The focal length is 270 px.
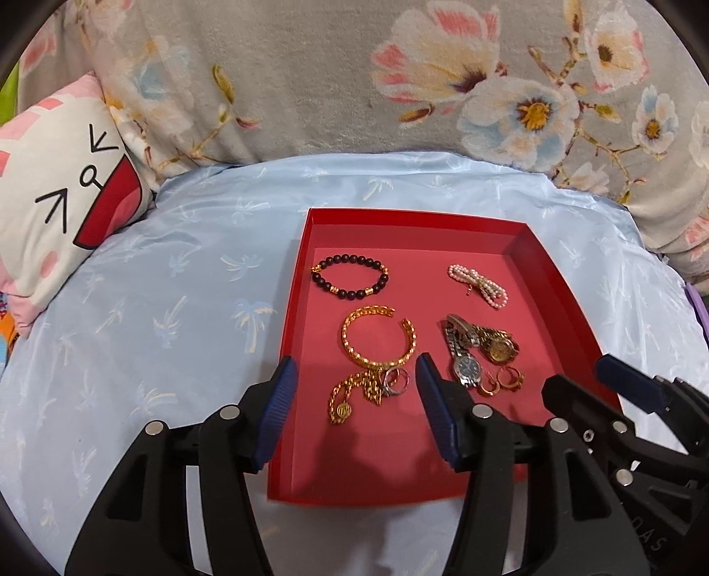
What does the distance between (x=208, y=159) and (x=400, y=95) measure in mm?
336

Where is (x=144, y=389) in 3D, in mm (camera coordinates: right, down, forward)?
(-174, 85, 164)

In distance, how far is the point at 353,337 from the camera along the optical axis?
214 mm

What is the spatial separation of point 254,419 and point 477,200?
1.181 ft

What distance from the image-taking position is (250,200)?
12.90 inches

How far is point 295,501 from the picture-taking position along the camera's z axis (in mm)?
94

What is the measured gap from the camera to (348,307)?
0.768 ft

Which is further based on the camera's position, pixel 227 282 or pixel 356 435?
pixel 227 282

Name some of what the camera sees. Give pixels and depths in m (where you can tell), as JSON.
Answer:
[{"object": "grey floral blanket", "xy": [355, 80], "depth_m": 0.299}, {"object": "gold bangle", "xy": [379, 341]}, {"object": "red tray", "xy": [559, 284], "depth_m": 0.207}, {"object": "black bead bracelet", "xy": [350, 277]}, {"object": "pearl bracelet", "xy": [479, 286]}]

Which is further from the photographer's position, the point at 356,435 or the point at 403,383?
the point at 403,383

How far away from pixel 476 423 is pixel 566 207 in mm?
464

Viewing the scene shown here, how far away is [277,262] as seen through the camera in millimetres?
274

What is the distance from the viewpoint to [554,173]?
38.8 cm

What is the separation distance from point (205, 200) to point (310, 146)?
18.8cm

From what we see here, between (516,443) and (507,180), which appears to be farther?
(507,180)

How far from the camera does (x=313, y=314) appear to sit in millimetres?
228

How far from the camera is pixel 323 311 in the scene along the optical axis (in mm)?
231

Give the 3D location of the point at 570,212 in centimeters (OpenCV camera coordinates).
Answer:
(35.9, -12.5, 33.7)
